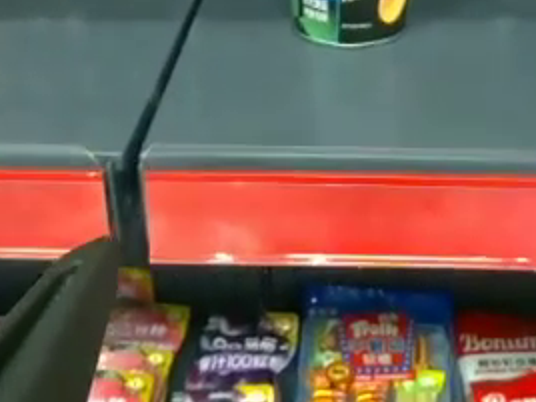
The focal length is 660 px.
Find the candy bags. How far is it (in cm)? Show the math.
Location: (369, 393)
Endpoints: (299, 387), (450, 397)
Size in the image = √((450 - 299)² + (397 - 387)²) = 151 px
Actual size ≈ 14.7 cm
Distance = focal length · actual size / size in the image = 660 · 14.7 / 151 = 64.3 cm
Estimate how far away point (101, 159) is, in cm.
27.4
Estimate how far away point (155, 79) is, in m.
0.321
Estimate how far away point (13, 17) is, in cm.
38.1
